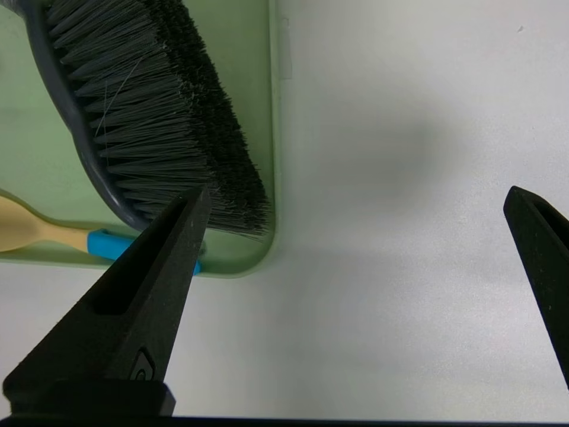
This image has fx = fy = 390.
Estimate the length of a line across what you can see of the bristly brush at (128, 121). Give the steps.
Real size ≈ 7.9 cm
Edges: (76, 147), (218, 77)
Size in pixels = √((218 - 76)² + (147 - 77)²) = 158 px
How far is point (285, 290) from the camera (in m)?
0.233
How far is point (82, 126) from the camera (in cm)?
18.4
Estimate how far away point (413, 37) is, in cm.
19.8
